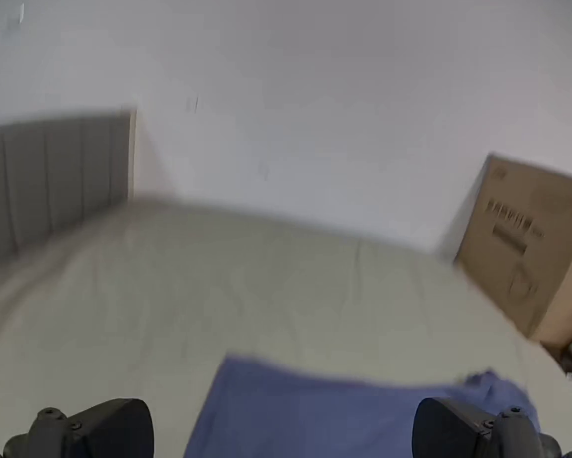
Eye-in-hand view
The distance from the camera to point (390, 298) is 27.1 in.
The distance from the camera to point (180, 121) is 42.6 in.
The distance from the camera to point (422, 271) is 36.0 in.
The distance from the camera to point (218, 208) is 46.0 in.
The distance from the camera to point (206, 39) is 37.8 in.
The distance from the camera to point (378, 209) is 44.6 in.
